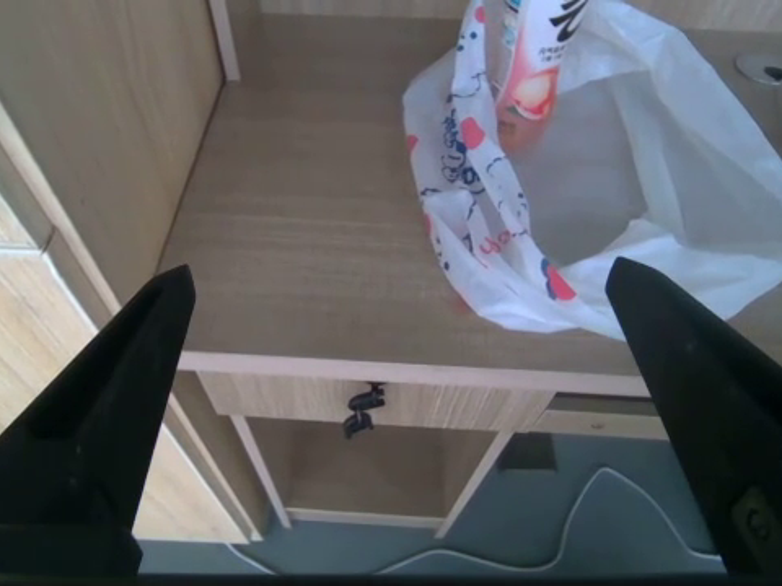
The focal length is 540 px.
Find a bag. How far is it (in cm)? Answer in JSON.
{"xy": [675, 179], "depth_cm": 43.4}
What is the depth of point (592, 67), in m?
0.48
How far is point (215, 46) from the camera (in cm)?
51.7
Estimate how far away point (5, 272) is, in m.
0.30
